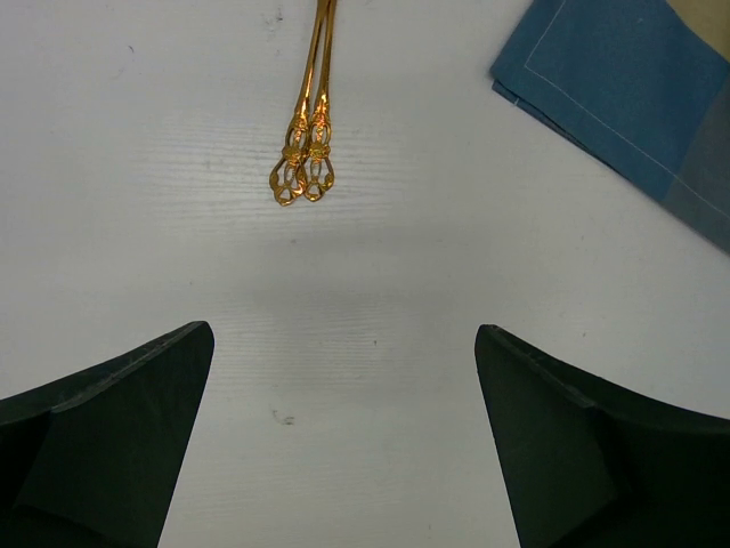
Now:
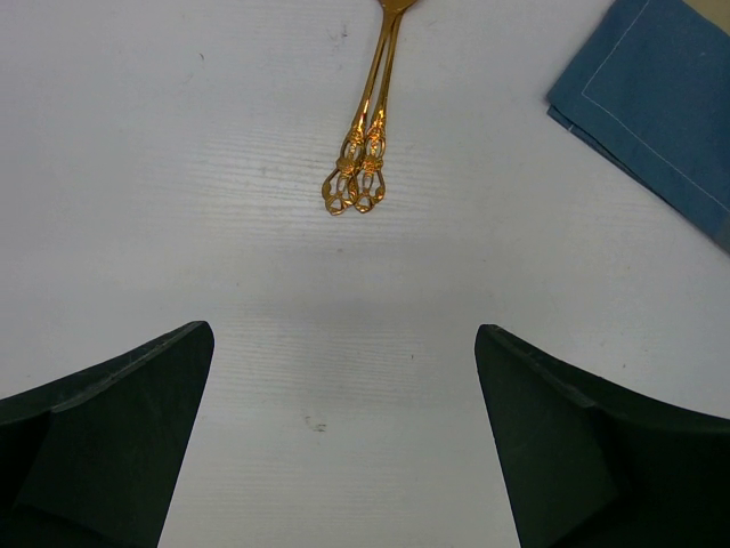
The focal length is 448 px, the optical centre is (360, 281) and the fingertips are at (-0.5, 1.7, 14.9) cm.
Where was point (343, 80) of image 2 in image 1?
[282, 66]
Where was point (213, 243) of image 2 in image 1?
[163, 243]
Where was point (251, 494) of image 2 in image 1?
[223, 493]
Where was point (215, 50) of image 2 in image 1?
[144, 42]
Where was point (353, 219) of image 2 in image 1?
[303, 209]
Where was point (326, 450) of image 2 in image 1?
[296, 444]
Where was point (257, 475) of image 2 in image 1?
[227, 474]
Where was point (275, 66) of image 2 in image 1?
[210, 55]
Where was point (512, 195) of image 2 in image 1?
[463, 174]
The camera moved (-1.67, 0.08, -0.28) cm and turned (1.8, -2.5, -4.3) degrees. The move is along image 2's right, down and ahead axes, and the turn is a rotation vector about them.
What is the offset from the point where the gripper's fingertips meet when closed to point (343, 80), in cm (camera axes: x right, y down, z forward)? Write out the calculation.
Match in image 1: (282, 66)
Lens distortion: small
Without the rotation = (282, 66) rotated by (-1.8, 2.5, 4.3) degrees = (318, 80)
Parallax in x = 318 - 343 = -25 px
Pixels from centre = 318 - 360 = -42 px
Depth = (focal length · move right - pixels from centre · move ahead) / parallax = (448 · (-1.67) - (-42) · (-0.28)) / (-25) = (-748.16 - 11.76) / (-25) = -759.92 / (-25) = 30.4 cm
Right of the camera = (x - centre x) · depth / focal length = (343 - 360) · 30.4 / 448 = -1.2 cm
Down from the camera = (y - centre y) · depth / focal length = (80 - 281) · 30.4 / 448 = -13.6 cm
Offset = (right, down, depth) - fingertips = (-1.2, -13.6, 30.4) - (-0.5, 1.7, 14.9) = (-0.7, -15.3, 15.5) cm
If I closed now, would that point be between the fingertips? no
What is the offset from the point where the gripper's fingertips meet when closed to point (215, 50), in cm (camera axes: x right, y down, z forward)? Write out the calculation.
Match in image 1: (144, 42)
Lens distortion: small
Without the rotation = (144, 42) rotated by (-1.8, 2.5, 4.3) degrees = (188, 50)
Parallax in x = 188 - 215 = -27 px
Pixels from centre = 188 - 360 = -172 px
Depth = (focal length · move right - pixels from centre · move ahead) / parallax = (448 · (-1.67) - (-172) · (-0.28)) / (-27) = (-748.16 - 48.16) / (-27) = -796.32 / (-27) = 29.5 cm
Right of the camera ≈ -9.7 cm
Down from the camera ≈ -15.4 cm
Offset = (right, down, depth) - fingertips = (-9.7, -15.4, 29.5) - (-0.5, 1.7, 14.9) = (-9.2, -17.1, 14.6) cm
If I closed now, would that point be between the fingertips? no
